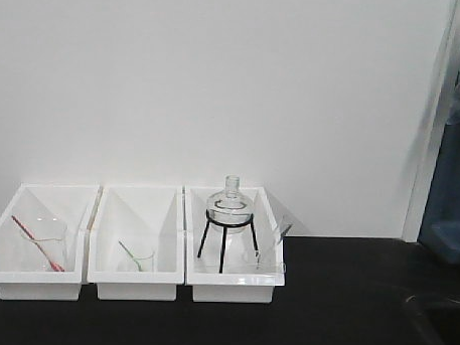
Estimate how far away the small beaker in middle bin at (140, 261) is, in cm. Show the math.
Opposite edges: (125, 261), (156, 261)
True size ≈ 5.8 cm
Apparent size = 156 - 125 = 31 px
Focal length ≈ 500 px
Distance from the camera = focal length · true size / apparent size = 500 · 5.8 / 31 = 93.5 cm
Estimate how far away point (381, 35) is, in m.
0.852
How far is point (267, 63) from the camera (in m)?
0.870
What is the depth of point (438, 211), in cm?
94.5
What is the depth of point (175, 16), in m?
0.841
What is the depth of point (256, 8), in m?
0.838
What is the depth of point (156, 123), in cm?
92.1
